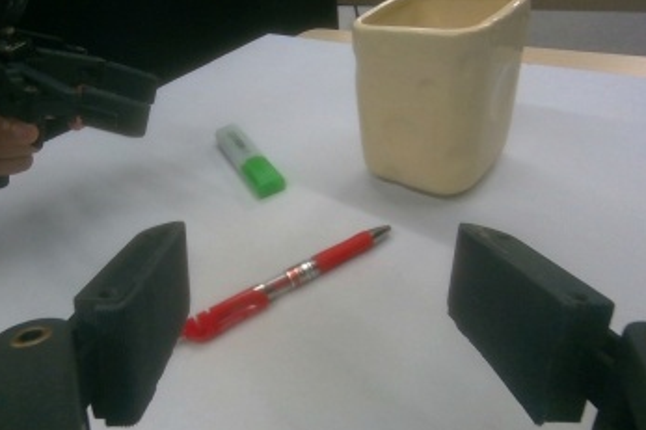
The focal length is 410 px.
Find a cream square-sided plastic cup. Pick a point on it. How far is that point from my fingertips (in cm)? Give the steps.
Where the fingertips would meet: pixel (314, 243), depth ≈ 11.2 cm
Cream square-sided plastic cup: pixel (438, 43), depth ≈ 20.9 cm
Ahead = object depth - fingertip depth = 20.9 - 11.2 = 9.7 cm
Right of the fingertips ≈ 7.2 cm
Down from the fingertips ≈ -9.8 cm
Total distance = √(ahead² + right² + down²) = √(9.7² + 7.2² + (-9.8)²) = 15.6 cm
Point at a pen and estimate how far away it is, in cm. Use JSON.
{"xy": [246, 304], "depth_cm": 22.9}
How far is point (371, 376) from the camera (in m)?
0.192
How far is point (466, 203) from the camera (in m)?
0.269
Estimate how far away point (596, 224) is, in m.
0.235
